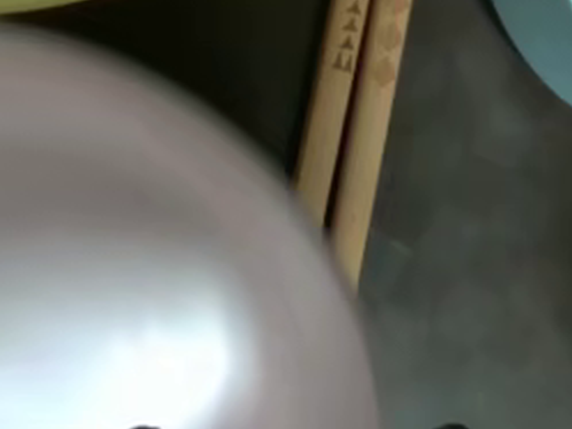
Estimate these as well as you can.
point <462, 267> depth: 0.16 m
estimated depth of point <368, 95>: 0.15 m
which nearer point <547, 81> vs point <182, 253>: Point <182, 253>
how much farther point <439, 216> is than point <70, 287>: 0.03 m
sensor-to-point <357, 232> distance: 0.15 m
